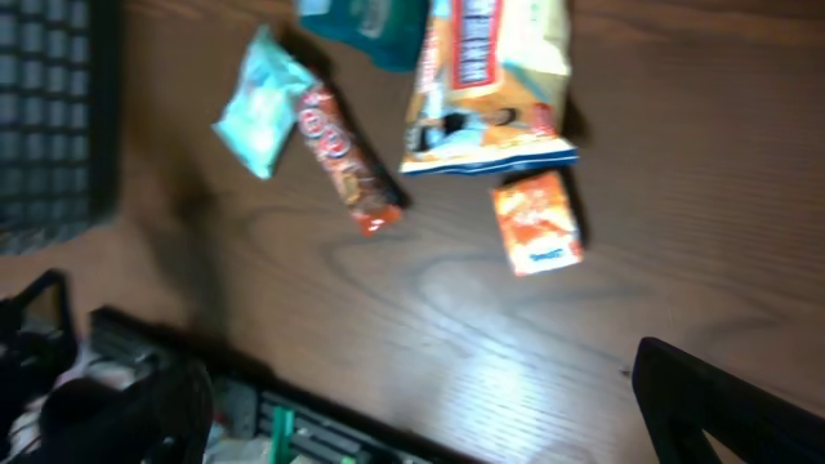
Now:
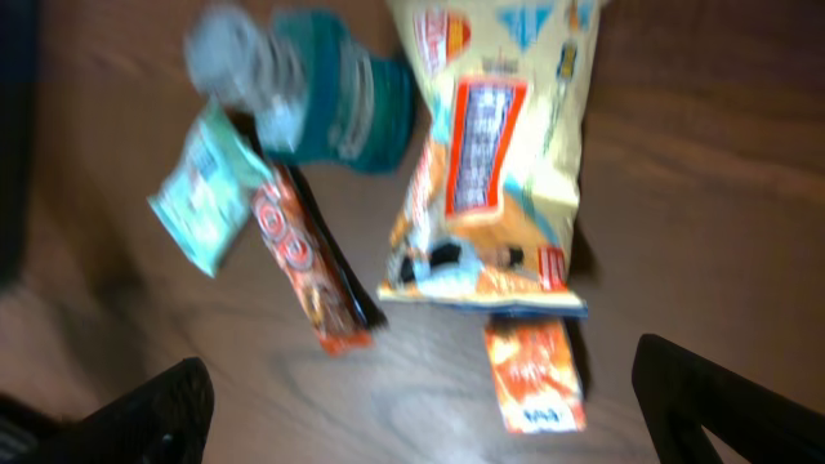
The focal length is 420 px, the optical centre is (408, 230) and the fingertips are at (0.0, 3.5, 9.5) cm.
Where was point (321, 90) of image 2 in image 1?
out of view
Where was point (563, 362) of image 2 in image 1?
[559, 205]
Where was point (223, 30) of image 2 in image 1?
out of view
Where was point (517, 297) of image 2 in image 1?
[515, 148]
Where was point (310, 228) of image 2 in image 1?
[345, 125]
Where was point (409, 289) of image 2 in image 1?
[425, 154]
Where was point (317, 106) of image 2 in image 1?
out of view
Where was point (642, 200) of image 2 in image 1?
[625, 63]
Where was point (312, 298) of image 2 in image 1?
[349, 184]
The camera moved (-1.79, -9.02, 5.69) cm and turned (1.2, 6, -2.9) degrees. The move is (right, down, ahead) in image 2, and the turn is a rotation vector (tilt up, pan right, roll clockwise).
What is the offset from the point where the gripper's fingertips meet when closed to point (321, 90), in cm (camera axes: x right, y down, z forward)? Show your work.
Match in image 1: out of view, so can't triangulate
Depth by eye ≈ 18.4 cm
Right of the camera = (x - centre x) · depth / focal length = (321 - 408) · 18.4 / 420 = -3.8 cm
Down from the camera = (y - centre y) · depth / focal length = (90 - 230) · 18.4 / 420 = -6.1 cm
Offset = (right, down, depth) - fingertips = (-3.8, -6.1, 18.4) - (0.0, 3.5, 9.5) = (-3.8, -9.6, 8.9) cm
Would the fingertips close on that exact spot? no
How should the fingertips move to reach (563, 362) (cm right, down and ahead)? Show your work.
Match in image 1: (559, 205)
Lens distortion: small
With the camera's turn undone = (559, 205) rotated by (-1.2, -6, 2.9) degrees = (512, 221)
Parallax in y = 221 - 362 = -141 px
Pixels from centre = 221 - 230 = -9 px
Depth = (focal length · move down - pixels from centre · move ahead) / parallax = (420 · (-9.02) - (-9) · 5.69) / (-141) = (-3788.4 - (-51.21)) / (-141) = -3737.19 / (-141) = 26.5 cm
Right of the camera = (x - centre x) · depth / focal length = (563 - 408) · 26.5 / 420 = 9.8 cm
Down from the camera = (y - centre y) · depth / focal length = (362 - 230) · 26.5 / 420 = 8.3 cm
Offset = (right, down, depth) - fingertips = (9.8, 8.3, 26.5) - (0.0, 3.5, 9.5) = (9.8, 4.8, 17.0) cm
Would the fingertips close on that exact spot? no
